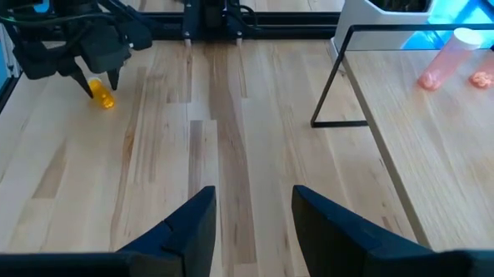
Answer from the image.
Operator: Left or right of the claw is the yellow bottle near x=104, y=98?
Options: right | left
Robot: left
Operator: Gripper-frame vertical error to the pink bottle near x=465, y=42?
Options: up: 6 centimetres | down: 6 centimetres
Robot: up: 6 centimetres
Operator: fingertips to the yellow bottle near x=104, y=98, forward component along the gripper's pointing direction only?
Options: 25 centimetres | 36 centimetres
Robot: 36 centimetres
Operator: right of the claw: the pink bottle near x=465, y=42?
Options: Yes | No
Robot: Yes
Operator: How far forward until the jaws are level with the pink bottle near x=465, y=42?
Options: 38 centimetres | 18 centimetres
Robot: 18 centimetres
